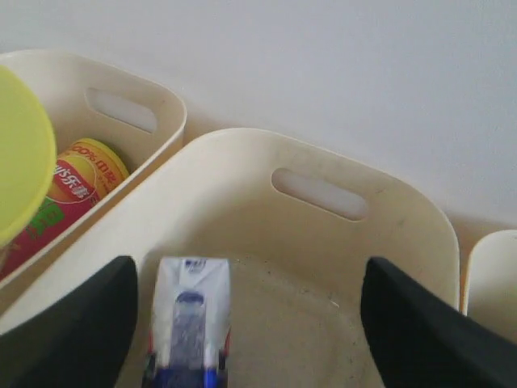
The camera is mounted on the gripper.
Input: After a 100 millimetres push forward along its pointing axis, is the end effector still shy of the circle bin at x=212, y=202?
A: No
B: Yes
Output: B
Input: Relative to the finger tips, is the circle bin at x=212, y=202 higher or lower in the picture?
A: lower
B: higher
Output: B
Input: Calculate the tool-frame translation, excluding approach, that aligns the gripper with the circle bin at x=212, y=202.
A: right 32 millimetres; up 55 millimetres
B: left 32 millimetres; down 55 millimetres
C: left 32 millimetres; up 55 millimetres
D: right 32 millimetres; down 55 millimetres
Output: B
